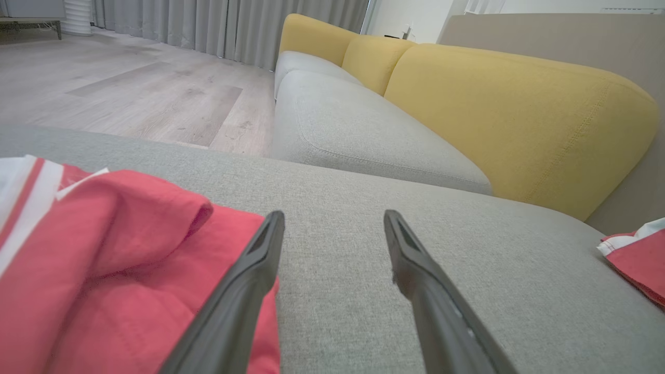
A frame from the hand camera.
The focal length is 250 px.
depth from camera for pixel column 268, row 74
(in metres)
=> 2.847 metres from the camera.
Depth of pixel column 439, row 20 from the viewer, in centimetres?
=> 160.4 centimetres or so.
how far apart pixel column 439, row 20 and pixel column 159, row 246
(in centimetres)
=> Around 205.1 centimetres.
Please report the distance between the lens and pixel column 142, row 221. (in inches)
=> Somewhere near 4.4 inches.
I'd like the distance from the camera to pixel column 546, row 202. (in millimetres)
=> The camera is 655 millimetres from pixel column 546, row 202.
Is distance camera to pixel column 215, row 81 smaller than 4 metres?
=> yes
